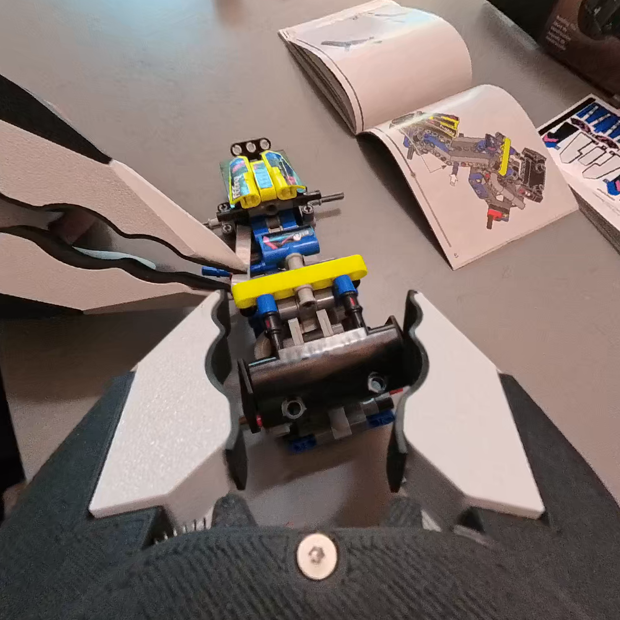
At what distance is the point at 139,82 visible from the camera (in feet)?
0.928

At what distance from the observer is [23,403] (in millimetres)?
188

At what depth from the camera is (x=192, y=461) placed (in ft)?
0.217

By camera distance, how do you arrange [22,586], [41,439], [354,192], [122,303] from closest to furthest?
[22,586], [122,303], [41,439], [354,192]

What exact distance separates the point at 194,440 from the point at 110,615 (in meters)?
0.030

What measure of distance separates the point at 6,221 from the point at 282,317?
126 millimetres

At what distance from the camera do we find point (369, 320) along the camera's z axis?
20.2cm

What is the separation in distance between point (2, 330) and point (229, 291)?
0.508ft

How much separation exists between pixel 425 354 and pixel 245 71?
295mm

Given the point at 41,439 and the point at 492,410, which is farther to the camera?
the point at 41,439

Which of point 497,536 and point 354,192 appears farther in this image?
point 354,192

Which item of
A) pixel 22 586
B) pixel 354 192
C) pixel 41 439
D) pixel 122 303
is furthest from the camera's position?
pixel 354 192

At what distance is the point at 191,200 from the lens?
238 millimetres

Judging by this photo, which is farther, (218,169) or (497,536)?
(218,169)

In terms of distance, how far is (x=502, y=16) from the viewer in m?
0.306

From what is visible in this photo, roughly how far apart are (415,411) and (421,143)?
207 mm

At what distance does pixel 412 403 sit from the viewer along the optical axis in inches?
3.08

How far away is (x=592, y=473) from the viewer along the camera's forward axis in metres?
0.063

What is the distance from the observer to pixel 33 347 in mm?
200

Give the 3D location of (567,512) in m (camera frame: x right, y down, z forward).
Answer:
(0.045, 0.035, 0.057)

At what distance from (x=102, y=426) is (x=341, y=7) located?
15.40 inches

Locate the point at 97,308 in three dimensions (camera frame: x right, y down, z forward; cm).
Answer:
(-9.0, 0.0, 14.5)

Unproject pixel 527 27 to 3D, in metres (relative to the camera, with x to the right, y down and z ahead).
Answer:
(0.183, -0.236, 0.287)
